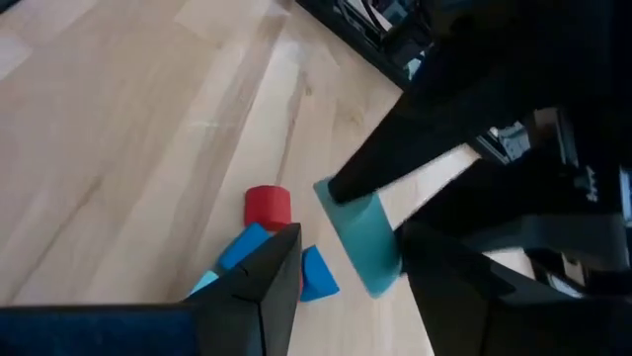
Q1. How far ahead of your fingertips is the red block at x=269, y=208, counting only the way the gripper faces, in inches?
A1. Approx. 4.8 in

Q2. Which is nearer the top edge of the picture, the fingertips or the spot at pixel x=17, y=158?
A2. The spot at pixel x=17, y=158

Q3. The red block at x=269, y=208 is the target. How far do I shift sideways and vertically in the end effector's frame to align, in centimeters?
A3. 4.7 cm to the left, then 4.9 cm down

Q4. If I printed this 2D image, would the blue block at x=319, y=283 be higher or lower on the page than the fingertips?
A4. Lower

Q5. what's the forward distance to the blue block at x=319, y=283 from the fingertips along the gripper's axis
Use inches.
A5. Approx. 3.5 in

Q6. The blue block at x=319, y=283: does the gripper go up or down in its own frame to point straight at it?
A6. Down

